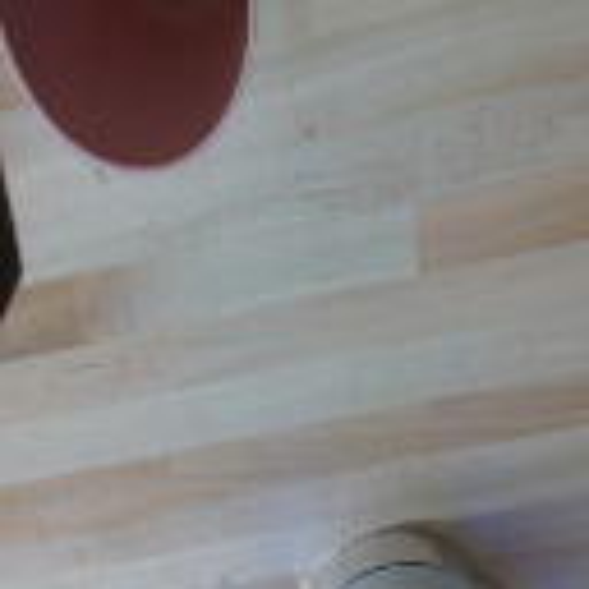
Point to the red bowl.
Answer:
(140, 80)

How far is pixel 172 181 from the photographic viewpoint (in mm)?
249

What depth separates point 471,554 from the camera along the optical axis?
34.1 cm

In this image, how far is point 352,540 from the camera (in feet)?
1.101

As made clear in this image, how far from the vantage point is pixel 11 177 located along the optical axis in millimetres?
246
